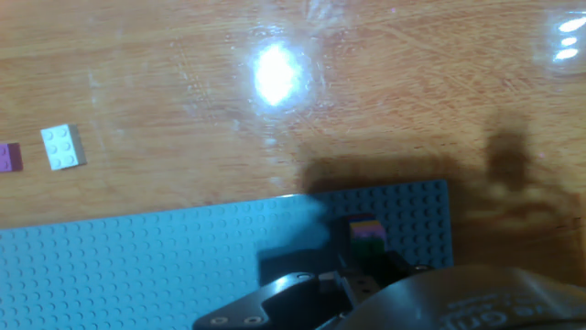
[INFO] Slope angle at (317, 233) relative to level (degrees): 0
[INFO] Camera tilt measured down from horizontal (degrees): 84
